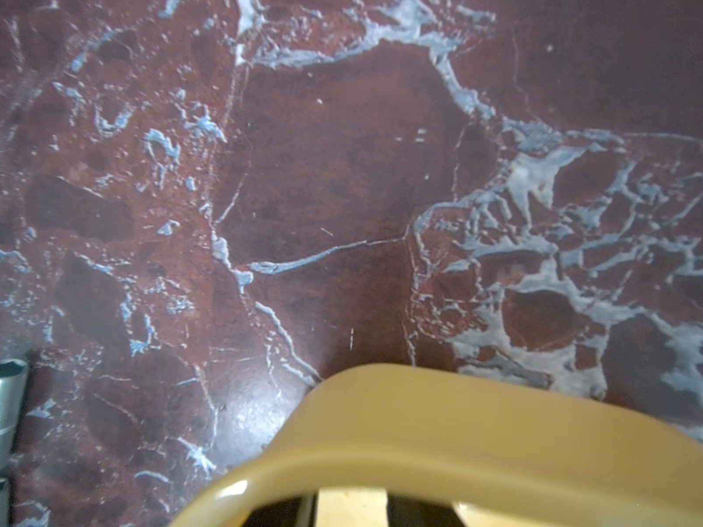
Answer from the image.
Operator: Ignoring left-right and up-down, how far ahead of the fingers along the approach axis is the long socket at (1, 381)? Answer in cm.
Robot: Roughly 2.5 cm.
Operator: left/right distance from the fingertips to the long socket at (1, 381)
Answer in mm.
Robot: My estimate is 147 mm to the left.
